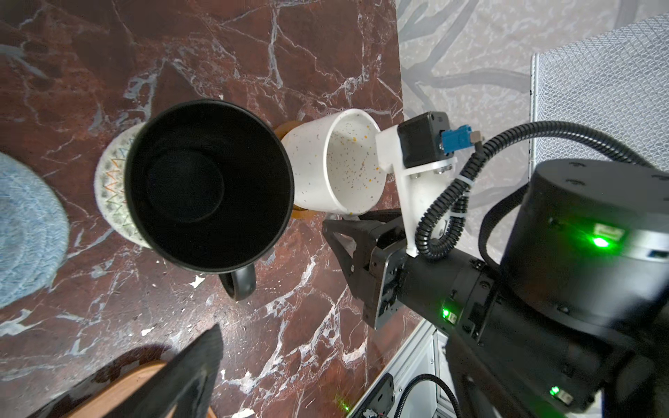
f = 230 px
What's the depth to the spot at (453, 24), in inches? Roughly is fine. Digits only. 17
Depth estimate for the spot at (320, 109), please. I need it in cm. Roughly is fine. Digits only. 31
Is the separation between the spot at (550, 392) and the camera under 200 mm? Yes.
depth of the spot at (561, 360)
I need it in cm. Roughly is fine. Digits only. 12
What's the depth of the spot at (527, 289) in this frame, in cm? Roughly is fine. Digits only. 12
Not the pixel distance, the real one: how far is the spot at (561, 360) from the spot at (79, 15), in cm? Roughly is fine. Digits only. 35
